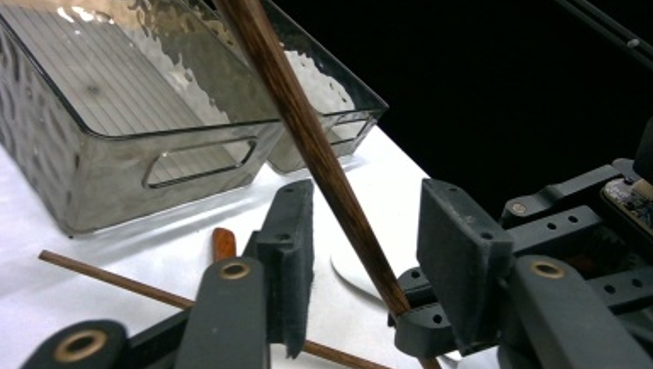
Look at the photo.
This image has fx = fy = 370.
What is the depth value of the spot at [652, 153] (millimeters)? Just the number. 134
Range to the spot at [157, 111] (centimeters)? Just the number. 32.4
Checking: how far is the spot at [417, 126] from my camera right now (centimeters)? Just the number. 114.1
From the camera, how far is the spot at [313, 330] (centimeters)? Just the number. 25.3
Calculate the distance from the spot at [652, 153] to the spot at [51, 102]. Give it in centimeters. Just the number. 26.1
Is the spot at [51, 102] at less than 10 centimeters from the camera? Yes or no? no
